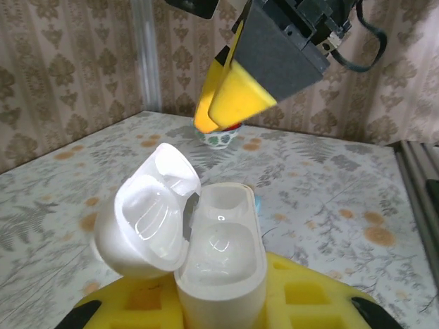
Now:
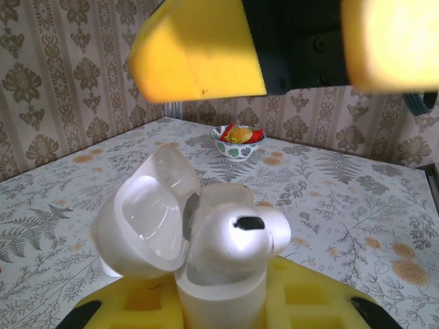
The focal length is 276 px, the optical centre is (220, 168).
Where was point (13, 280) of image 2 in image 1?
[5, 273]
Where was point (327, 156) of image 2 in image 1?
[303, 139]
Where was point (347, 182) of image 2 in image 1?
[322, 162]
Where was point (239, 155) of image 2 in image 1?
[219, 142]
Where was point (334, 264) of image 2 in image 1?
[312, 234]
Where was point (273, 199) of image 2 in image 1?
[254, 181]
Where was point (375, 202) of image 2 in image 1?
[348, 178]
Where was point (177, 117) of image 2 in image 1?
[157, 110]
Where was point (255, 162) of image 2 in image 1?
[235, 148]
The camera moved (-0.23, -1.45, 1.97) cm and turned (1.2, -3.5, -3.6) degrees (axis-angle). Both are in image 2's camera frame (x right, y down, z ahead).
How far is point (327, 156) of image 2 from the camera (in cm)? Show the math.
In image 1: (303, 139)
Lens distortion: small
Without the rotation = (303, 139) rotated by (-1.2, 3.5, 3.6) degrees = (323, 150)
Parallax in y = 150 − 156 = -6 px, too small to triangulate
Depth ≈ 64.0 cm
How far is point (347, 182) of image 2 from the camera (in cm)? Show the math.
In image 1: (322, 162)
Lens distortion: small
Without the rotation = (322, 162) rotated by (-1.2, 3.5, 3.6) degrees = (342, 175)
Parallax in y = 175 − 182 = -7 px, too small to triangulate
Depth ≈ 53.6 cm
